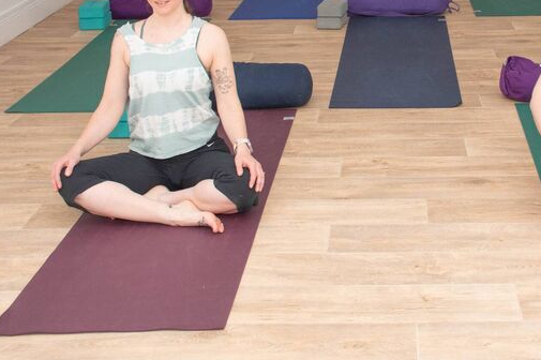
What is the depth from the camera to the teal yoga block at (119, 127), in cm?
322.3
